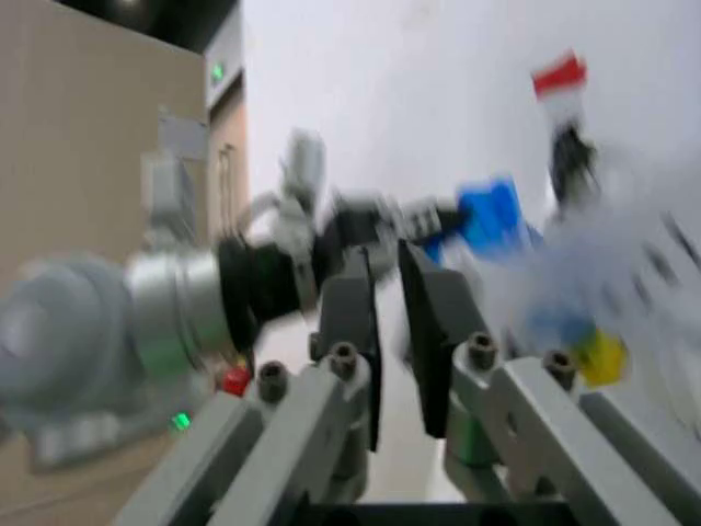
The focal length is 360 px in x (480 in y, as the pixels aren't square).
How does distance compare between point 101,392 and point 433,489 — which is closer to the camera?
point 101,392

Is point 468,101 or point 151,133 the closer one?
point 468,101

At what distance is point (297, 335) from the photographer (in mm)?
816

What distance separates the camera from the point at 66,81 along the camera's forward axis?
1782mm

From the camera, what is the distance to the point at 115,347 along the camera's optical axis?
0.22 meters

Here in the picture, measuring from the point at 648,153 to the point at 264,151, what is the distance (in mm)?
798

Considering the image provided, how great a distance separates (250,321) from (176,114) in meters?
2.28

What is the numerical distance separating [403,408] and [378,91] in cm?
43.0

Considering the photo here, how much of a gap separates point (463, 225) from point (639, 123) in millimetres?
269

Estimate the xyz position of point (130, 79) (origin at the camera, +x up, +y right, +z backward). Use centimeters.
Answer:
(79.9, -123.6, -199.6)

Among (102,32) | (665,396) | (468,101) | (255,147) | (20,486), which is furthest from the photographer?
(102,32)

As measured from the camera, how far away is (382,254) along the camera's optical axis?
0.24 metres

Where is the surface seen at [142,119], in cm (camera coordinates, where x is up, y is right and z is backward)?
(63.3, -117.9, -201.9)

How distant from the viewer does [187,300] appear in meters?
0.23

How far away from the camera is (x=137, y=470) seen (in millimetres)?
1752

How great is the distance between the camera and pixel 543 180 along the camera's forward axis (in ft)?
1.49

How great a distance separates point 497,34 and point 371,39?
0.26 meters

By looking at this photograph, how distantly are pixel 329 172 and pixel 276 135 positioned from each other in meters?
0.24

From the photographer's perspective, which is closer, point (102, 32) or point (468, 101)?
point (468, 101)

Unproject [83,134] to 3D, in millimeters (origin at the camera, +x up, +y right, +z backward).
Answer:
(514, -1364, -1807)

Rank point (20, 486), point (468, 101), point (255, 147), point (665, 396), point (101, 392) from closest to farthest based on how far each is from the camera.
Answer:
point (101, 392) < point (665, 396) < point (468, 101) < point (255, 147) < point (20, 486)

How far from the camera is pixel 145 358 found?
21.9cm

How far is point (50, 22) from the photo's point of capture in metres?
1.77
